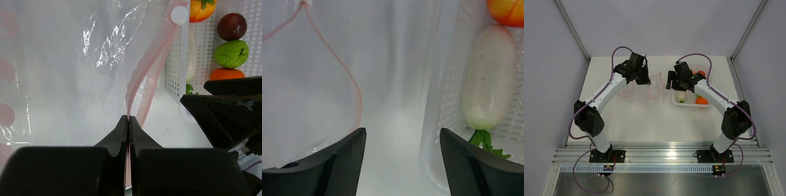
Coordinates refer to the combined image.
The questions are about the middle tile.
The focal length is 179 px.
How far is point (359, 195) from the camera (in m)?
0.379
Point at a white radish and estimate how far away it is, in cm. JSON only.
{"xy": [489, 80], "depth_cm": 20.2}
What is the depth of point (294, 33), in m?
0.342
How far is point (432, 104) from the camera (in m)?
0.185
